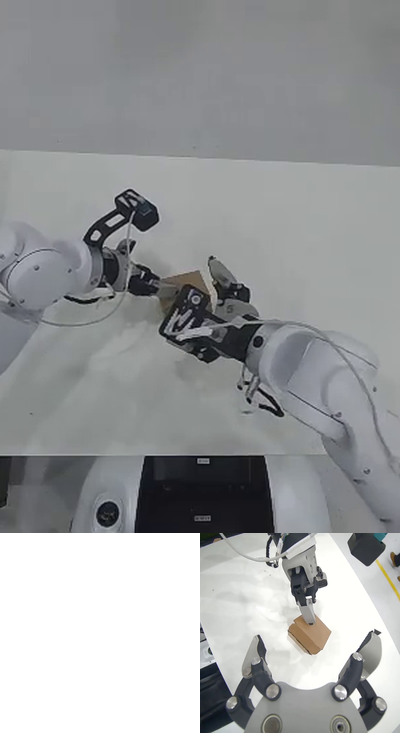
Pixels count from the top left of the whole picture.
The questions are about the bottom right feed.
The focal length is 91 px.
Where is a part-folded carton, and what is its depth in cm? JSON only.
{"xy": [309, 636], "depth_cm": 17.8}
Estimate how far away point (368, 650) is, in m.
0.082
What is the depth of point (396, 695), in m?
0.336
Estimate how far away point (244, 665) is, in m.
0.087
